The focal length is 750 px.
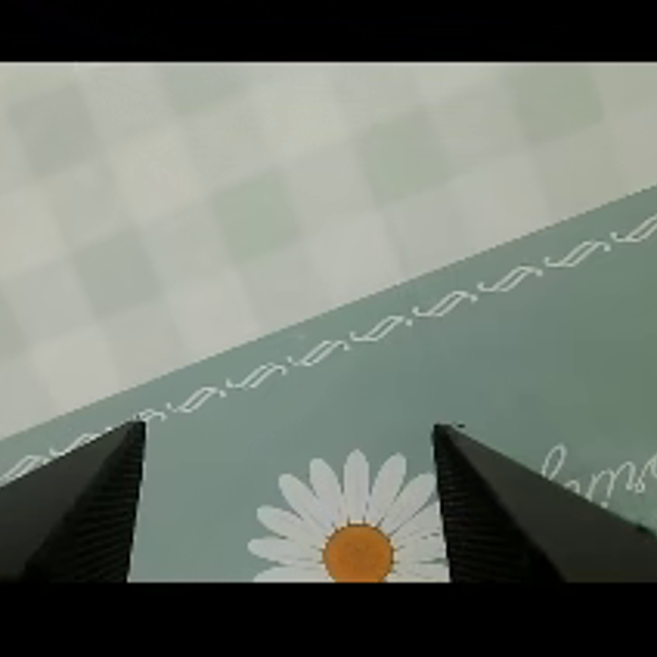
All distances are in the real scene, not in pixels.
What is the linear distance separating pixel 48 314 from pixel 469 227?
0.219m

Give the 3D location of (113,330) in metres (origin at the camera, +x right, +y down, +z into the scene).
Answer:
(-0.111, 0.001, 0.381)

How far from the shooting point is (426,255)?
37.4 cm

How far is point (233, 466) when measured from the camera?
39.3cm

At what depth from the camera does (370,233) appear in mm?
372

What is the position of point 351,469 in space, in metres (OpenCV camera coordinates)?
(0.012, 0.074, 0.393)

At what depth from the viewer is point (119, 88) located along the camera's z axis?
1.184 ft

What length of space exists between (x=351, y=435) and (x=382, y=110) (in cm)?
16.5

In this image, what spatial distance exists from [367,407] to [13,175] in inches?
8.43

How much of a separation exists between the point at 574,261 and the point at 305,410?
15.5 centimetres

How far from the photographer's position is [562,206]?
37.0cm

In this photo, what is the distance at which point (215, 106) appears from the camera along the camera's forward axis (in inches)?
14.26

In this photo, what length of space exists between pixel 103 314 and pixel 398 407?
6.27 inches

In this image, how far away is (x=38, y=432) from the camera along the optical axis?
0.390 metres

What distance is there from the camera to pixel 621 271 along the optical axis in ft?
1.234

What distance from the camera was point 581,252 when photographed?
1.229 feet

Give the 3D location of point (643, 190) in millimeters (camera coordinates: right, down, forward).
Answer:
(153, -67, 369)

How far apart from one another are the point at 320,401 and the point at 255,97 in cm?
15.6
